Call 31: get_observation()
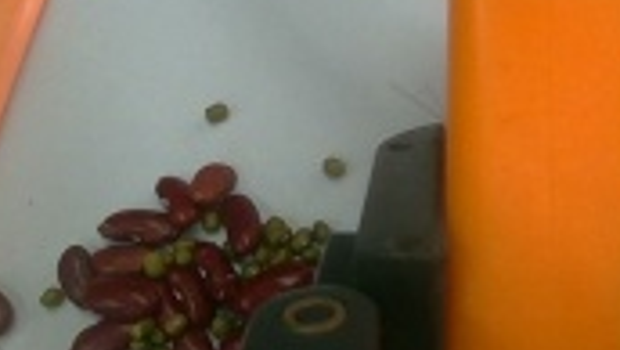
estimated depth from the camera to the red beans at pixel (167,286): 16.7 cm
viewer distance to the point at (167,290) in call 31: 16.7 cm
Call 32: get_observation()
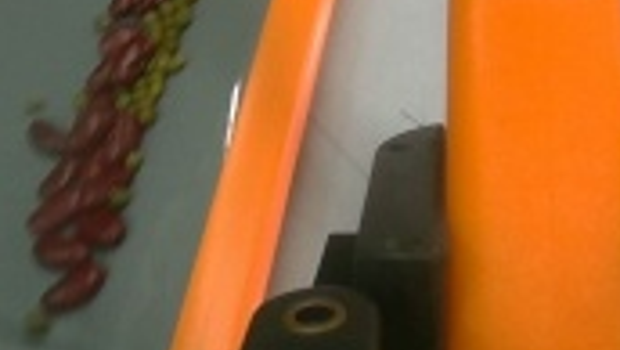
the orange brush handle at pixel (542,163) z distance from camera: 8.4 cm
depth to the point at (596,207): 8.1 cm
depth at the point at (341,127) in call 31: 17.8 cm
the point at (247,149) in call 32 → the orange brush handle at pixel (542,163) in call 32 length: 12.9 cm
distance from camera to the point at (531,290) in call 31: 7.8 cm
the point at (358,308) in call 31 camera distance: 7.4 cm
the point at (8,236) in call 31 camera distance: 18.4 cm
